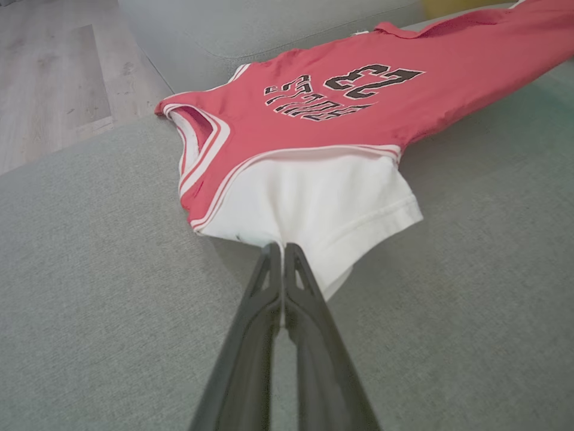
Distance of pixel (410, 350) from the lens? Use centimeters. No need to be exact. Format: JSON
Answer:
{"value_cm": 18}
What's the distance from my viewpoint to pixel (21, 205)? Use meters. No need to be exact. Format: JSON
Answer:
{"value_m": 0.29}
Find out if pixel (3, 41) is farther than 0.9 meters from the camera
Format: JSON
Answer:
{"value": true}
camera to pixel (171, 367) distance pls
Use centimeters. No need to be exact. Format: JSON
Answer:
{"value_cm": 18}
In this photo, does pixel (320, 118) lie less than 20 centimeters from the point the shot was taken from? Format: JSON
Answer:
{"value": false}
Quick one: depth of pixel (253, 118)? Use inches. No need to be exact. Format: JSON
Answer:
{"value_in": 12}
